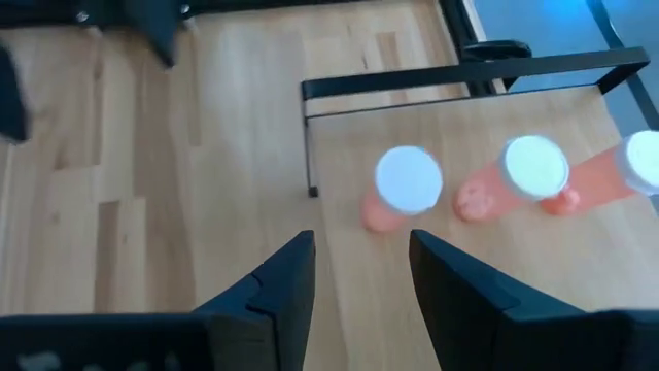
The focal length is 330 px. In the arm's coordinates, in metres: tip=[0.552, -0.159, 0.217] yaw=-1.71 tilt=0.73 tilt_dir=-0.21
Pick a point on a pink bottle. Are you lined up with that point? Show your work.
Pink bottle: at (405, 188)
Spot straight below the gripper: (348, 269)
Offset right in the picture: about 0.016 m
Offset up in the picture: about 0.022 m
Picture right, in the arm's axes = (cos(yaw), sin(yaw)) = (cos(-1.71), sin(-1.71)) = (-0.139, -0.990)
Picture up, in the arm's axes = (-sin(yaw), cos(yaw)) = (0.990, -0.139)
Move = offset right * picture right + offset up * picture up = 0.016 * (-0.139, -0.990) + 0.022 * (0.990, -0.139) = (0.020, -0.019) m
New position = tip + move = (0.552, -0.159) + (0.020, -0.019) = (0.572, -0.178) m
Length of the move = sqrt(0.020^2 + (-0.019)^2) = 0.028 m
Lined up (within 0.02 m)? 0.028 >= 0.02, so no
